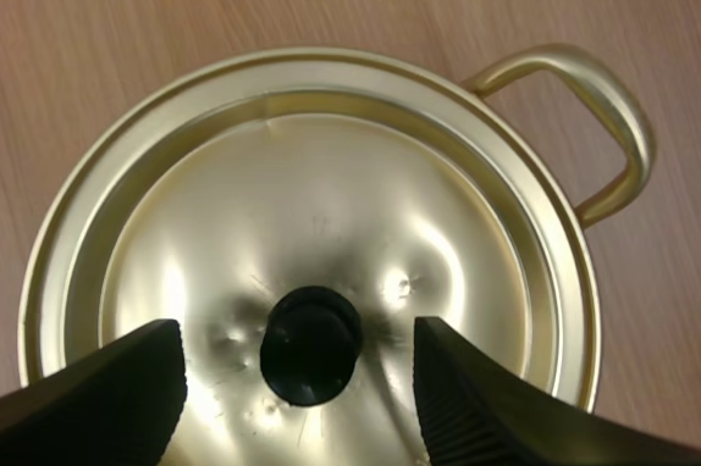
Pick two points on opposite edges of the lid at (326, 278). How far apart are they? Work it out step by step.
Real span ≈ 17.0 cm
Edge pixels: (27, 278), (592, 278)
Span in the image = 592 - 27 = 565 px
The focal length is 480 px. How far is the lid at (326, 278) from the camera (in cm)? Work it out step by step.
Distance = focal length * real span / span in the image = 480 * 17.0 / 565 = 14.4 cm
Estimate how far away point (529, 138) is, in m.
0.209
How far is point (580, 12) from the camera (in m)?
0.209
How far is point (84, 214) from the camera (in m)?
0.141
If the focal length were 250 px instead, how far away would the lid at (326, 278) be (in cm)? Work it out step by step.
Distance = focal length * real span / span in the image = 250 * 17.0 / 565 = 7.5 cm
